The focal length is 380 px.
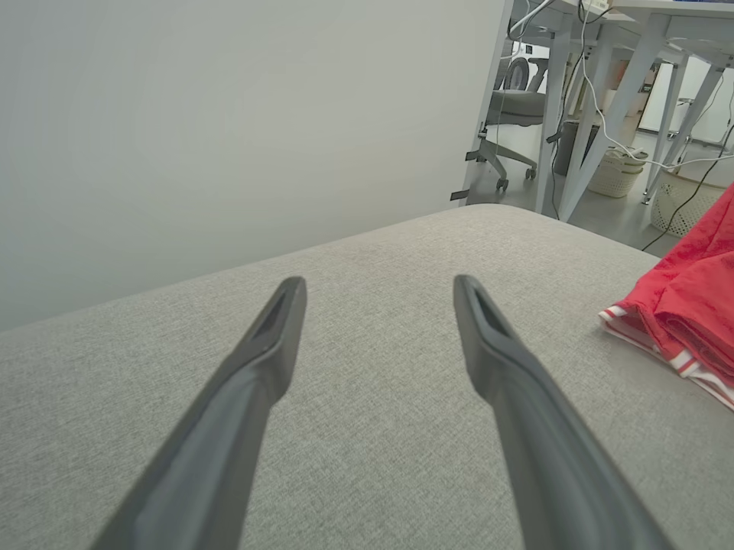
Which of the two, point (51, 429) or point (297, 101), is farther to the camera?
point (297, 101)

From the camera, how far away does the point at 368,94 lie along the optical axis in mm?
598

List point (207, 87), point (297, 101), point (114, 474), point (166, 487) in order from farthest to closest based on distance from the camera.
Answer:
1. point (297, 101)
2. point (207, 87)
3. point (114, 474)
4. point (166, 487)

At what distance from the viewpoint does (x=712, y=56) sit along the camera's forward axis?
43.13 inches

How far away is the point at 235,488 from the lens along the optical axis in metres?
0.063

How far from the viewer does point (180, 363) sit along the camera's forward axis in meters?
0.242

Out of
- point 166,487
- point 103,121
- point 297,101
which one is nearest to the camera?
point 166,487

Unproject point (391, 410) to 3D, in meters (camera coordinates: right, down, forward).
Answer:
(0.014, 0.081, 0.224)

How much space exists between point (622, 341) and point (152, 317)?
381mm

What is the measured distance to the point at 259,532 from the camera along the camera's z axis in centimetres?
16.2

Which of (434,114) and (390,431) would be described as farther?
(434,114)

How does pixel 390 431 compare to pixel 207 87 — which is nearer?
pixel 390 431

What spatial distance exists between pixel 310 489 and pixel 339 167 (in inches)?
21.07

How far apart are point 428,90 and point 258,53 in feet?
1.072

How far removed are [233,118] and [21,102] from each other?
223mm

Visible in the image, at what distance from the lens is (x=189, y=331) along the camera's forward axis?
27.2 cm

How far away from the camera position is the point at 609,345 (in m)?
0.302

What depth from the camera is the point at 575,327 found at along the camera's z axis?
317 mm

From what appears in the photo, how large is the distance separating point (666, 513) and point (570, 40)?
1260 millimetres

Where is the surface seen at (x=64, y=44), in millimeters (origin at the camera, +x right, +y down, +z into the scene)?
(-309, -235, 355)

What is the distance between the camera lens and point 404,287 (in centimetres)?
34.5

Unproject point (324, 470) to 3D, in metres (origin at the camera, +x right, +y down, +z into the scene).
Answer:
(-0.021, 0.098, 0.189)

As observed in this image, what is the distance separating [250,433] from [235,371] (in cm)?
1.2
